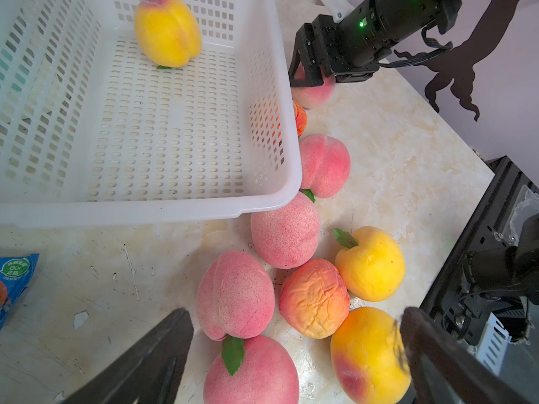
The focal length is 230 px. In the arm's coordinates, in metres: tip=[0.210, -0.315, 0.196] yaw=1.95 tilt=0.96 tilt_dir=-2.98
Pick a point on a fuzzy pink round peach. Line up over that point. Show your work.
Fuzzy pink round peach: pixel (235, 298)
Spot straight below the gripper: (255, 317)
Gap right in the picture ≈ -0.018 m
Gap up in the picture ≈ 0.014 m
Picture right, in the arm's axes = (cos(yaw), sin(yaw)) = (cos(1.95), sin(1.95)) = (-0.370, 0.929)
Picture up, in the arm's axes = (-sin(yaw), cos(yaw)) = (-0.929, -0.370)
Move = gap right × picture right + gap up × picture up = -0.018 × (-0.370, 0.929) + 0.014 × (-0.929, -0.370) = (-0.006, -0.022) m
Goal = tip + move = (0.210, -0.315) + (-0.006, -0.022) = (0.204, -0.337) m
Length of the move = √((-0.006)² + (-0.022)²) = 0.023 m
Lined up before moving (within 0.02 m)? 0.023 ≥ 0.02, so no
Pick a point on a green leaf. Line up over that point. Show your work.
Green leaf: pixel (233, 344)
Spot straight below the gripper: (255, 317)
Gap right in the picture ≈ -0.016 m
Gap up in the picture ≈ -0.018 m
Picture right, in the arm's axes = (cos(yaw), sin(yaw)) = (cos(1.95), sin(1.95)) = (-0.370, 0.929)
Picture up, in the arm's axes = (-sin(yaw), cos(yaw)) = (-0.929, -0.370)
Move = gap right × picture right + gap up × picture up = -0.016 × (-0.370, 0.929) + (-0.018) × (-0.929, -0.370) = (0.023, -0.008) m
Goal = tip + move = (0.210, -0.315) + (0.023, -0.008) = (0.233, -0.323) m
Length of the move = √(0.023² + (-0.008)²) = 0.024 m
Lined up before moving (within 0.02 m)? 0.024 ≥ 0.02, so no
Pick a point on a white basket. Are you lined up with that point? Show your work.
White basket: pixel (103, 139)
Spot straight below the gripper: (255, 317)
Gap right in the picture ≈ -0.189 m
Gap up in the picture ≈ 0.181 m
Picture right, in the arm's axes = (cos(yaw), sin(yaw)) = (cos(1.95), sin(1.95)) = (-0.370, 0.929)
Picture up, in the arm's axes = (-sin(yaw), cos(yaw)) = (-0.929, -0.370)
Move = gap right × picture right + gap up × picture up = -0.189 × (-0.370, 0.929) + 0.181 × (-0.929, -0.370) = (-0.098, -0.243) m
Goal = tip + move = (0.210, -0.315) + (-0.098, -0.243) = (0.112, -0.558) m
Length of the move = √((-0.098)² + (-0.243)²) = 0.262 m
Lined up (within 0.02 m)? 0.262 ≥ 0.02, so no
